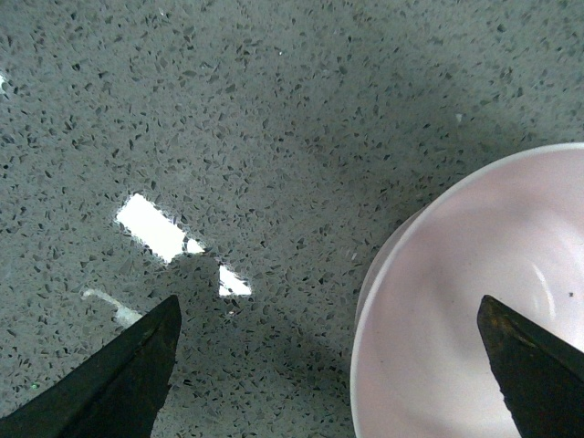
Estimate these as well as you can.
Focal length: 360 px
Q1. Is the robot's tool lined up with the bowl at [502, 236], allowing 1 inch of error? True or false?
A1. false

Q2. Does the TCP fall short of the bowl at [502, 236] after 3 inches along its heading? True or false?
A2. false

